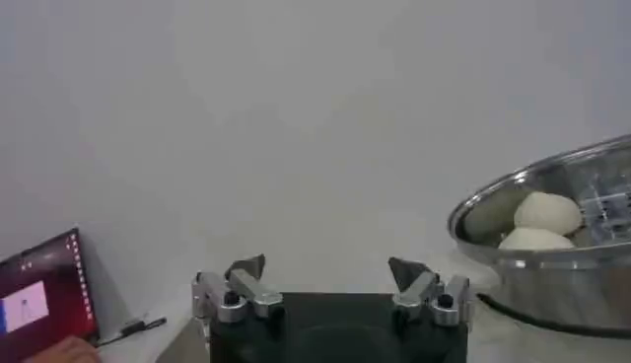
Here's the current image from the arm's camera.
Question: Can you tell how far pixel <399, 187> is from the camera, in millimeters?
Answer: 641 millimeters.

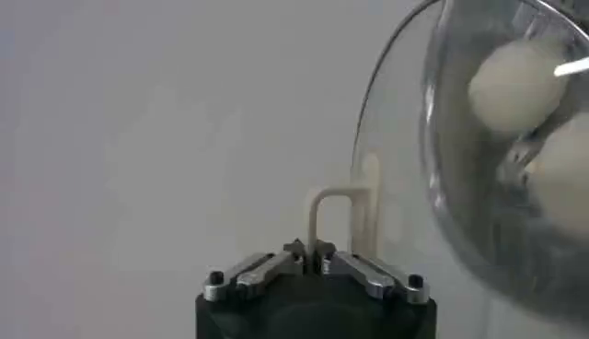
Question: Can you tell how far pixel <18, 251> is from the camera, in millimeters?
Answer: 474 millimeters.

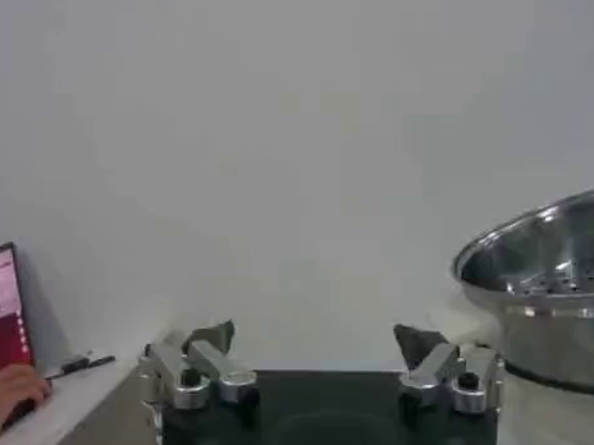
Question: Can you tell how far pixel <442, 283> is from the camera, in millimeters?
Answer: 688 millimeters.

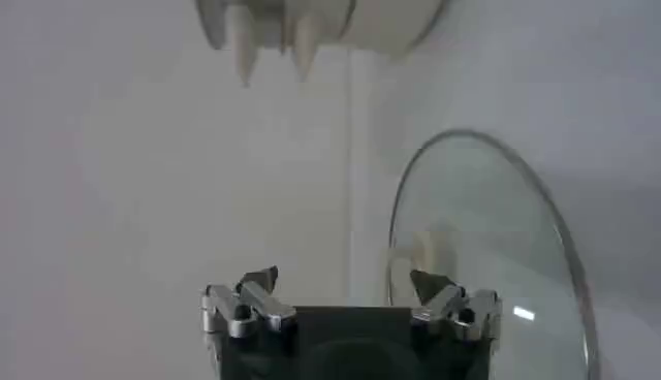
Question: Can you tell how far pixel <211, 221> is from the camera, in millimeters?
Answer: 630 millimeters.

